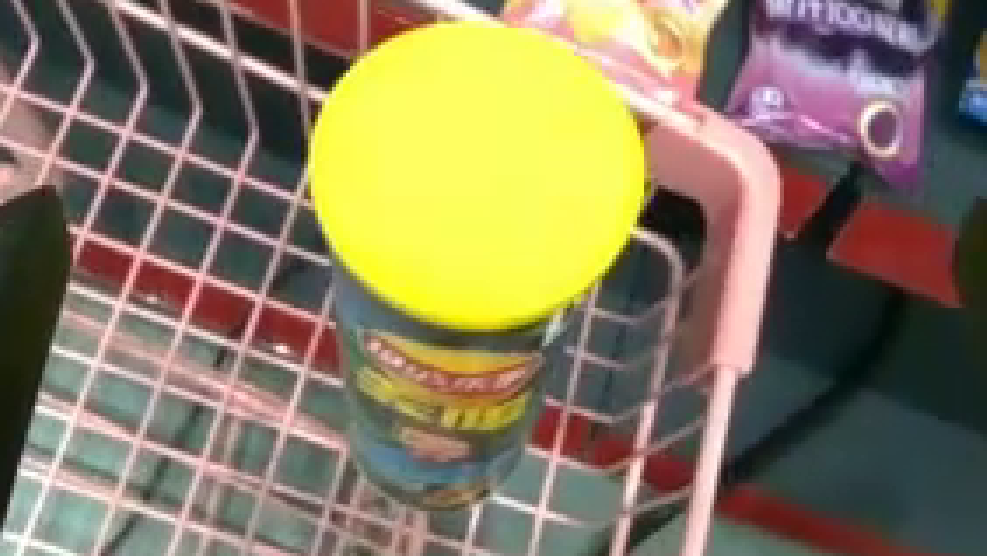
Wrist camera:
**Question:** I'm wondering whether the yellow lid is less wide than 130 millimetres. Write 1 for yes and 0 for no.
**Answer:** 1

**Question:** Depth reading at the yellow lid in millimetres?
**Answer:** Approximately 239 millimetres

